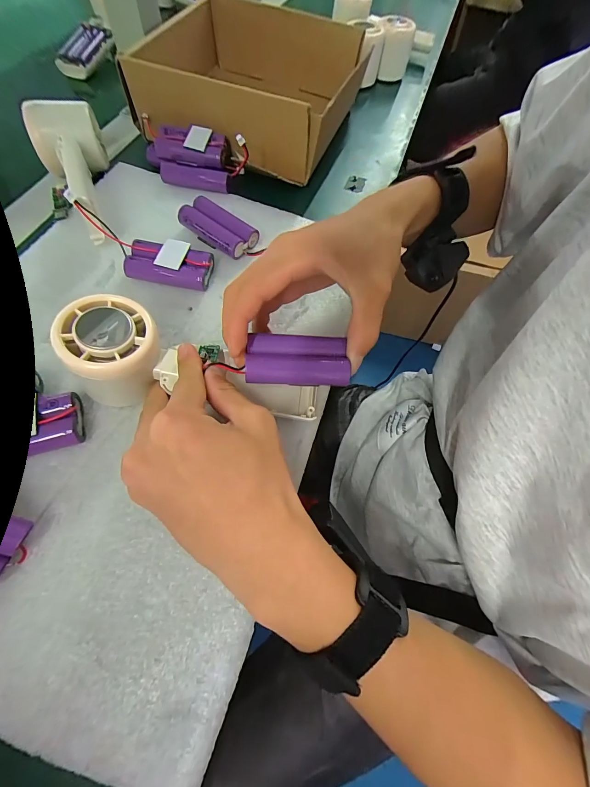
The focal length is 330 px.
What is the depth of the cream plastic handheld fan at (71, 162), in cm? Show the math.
Opposite edges: (49, 99), (95, 214)
Real span ≈ 11.0 cm
Span in the image = √((95 − 49)² + (214 − 99)²) = 124 px
Depth = focal length × real span / span in the image = 330 × 11.0 / 124 = 29.3 cm
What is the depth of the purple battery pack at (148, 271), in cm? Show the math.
Opposite edges: (125, 256), (212, 272)
Real span ≈ 7.4 cm
Span in the image = √((212 − 125)² + (272 − 256)²) = 88 px
Depth = focal length × real span / span in the image = 330 × 7.4 / 88 = 27.8 cm
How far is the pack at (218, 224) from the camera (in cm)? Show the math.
Opposite edges: (182, 205), (253, 250)
Real span ≈ 7.5 cm
Span in the image = √((253 − 182)² + (250 − 205)²) = 84 px
Depth = focal length × real span / span in the image = 330 × 7.5 / 84 = 29.5 cm
